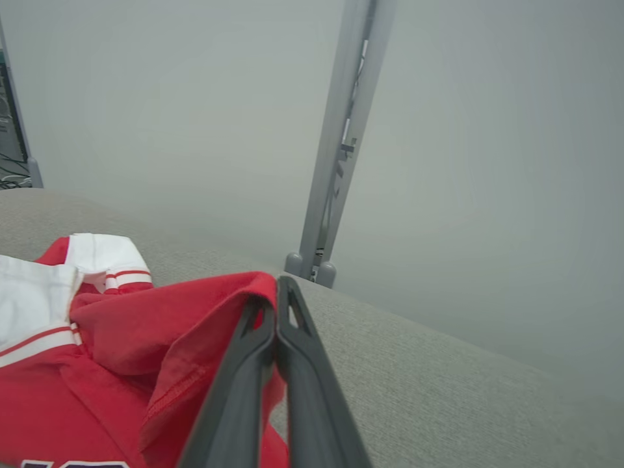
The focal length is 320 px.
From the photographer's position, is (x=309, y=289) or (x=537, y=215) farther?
(x=537, y=215)

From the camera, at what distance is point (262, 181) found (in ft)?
2.235

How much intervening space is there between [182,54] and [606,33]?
2.176 ft

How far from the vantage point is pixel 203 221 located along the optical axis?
0.784m

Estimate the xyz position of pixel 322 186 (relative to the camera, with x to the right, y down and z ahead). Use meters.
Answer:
(0.018, -0.091, 0.645)

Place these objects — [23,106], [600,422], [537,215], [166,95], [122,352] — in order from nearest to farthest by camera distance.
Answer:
1. [122,352]
2. [600,422]
3. [537,215]
4. [166,95]
5. [23,106]

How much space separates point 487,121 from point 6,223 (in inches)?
27.46

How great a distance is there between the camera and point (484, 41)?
1.577 ft

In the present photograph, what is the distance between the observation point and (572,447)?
0.270 meters

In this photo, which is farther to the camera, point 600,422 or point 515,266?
point 515,266

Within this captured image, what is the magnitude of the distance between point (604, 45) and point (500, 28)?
0.400 ft

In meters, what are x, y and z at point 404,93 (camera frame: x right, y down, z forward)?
(0.142, -0.218, 0.539)

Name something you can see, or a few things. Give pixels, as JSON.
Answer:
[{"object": "red cloth", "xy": [220, 312]}]

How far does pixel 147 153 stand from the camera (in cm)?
77.1

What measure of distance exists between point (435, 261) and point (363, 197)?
0.174m

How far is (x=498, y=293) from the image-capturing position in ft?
1.941

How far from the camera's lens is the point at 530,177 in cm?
51.5

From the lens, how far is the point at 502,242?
560 millimetres
